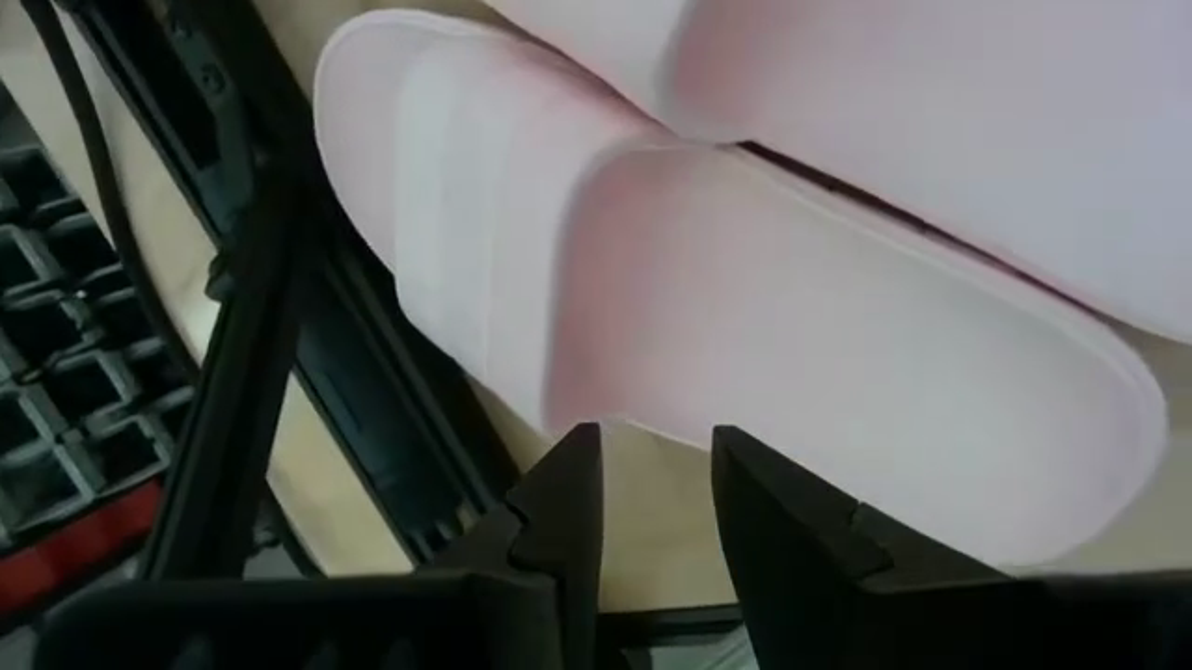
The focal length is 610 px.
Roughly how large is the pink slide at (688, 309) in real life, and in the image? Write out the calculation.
Real size ≈ 26.2 cm
Endpoints: (316, 129), (1113, 515)
Apparent size = sqrt((1113 - 316)^2 + (515 - 129)^2) = 886 px
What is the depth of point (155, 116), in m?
0.247
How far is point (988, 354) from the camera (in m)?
0.154
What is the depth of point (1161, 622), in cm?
3.4
